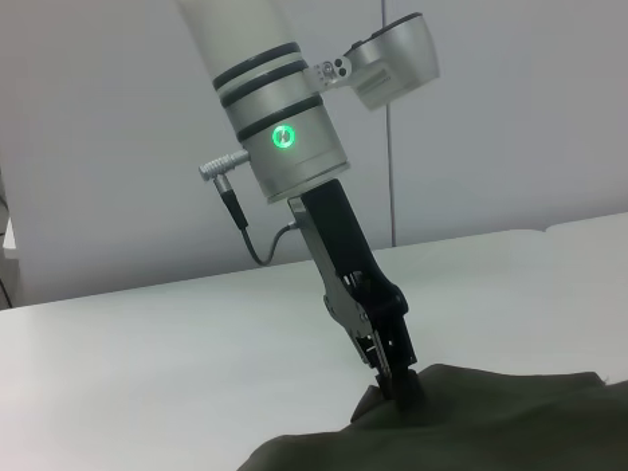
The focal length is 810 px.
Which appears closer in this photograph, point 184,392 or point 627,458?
point 627,458

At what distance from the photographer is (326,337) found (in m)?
0.683

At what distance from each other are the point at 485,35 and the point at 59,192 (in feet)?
1.544

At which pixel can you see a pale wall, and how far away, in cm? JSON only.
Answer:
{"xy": [544, 69], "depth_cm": 89.4}

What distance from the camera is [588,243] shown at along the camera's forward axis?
2.828 feet

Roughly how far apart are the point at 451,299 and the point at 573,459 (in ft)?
0.906

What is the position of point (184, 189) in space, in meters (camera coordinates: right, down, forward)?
(-0.136, -0.048, 0.845)

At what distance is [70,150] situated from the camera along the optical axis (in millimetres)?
807

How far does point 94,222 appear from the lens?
0.836 metres

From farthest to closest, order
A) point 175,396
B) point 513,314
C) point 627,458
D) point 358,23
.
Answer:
point 358,23, point 513,314, point 175,396, point 627,458

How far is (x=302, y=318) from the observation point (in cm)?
72.4

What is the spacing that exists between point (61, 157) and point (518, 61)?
0.491 metres

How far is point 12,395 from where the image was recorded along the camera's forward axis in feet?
2.050

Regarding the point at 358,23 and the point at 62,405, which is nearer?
the point at 62,405

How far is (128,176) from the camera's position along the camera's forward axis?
82.8 centimetres

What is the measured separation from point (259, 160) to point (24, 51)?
37.8cm

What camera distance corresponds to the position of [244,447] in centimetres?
53.1

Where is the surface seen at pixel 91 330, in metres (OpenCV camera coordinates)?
(-0.202, 0.087, 0.735)
